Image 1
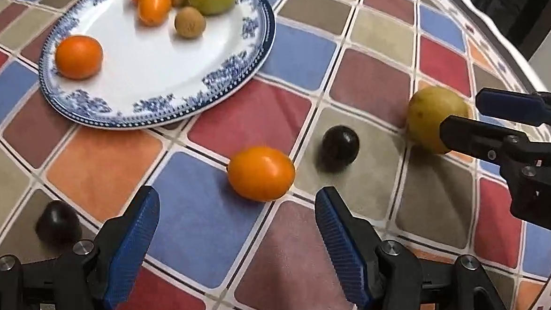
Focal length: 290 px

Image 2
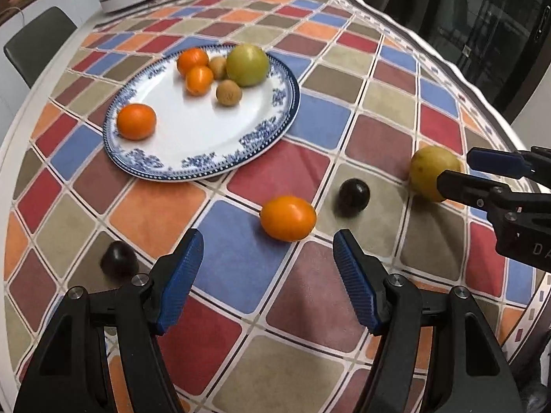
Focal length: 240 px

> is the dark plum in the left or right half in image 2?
Left.
